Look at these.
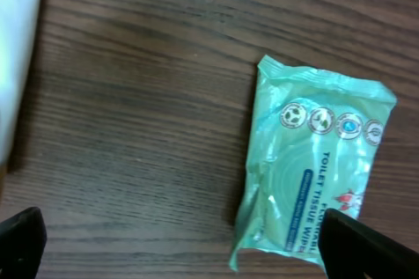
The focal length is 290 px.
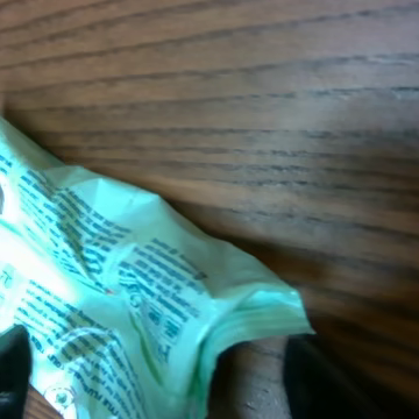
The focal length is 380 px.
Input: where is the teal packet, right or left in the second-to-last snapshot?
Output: right
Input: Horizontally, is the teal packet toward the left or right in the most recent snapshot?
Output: left
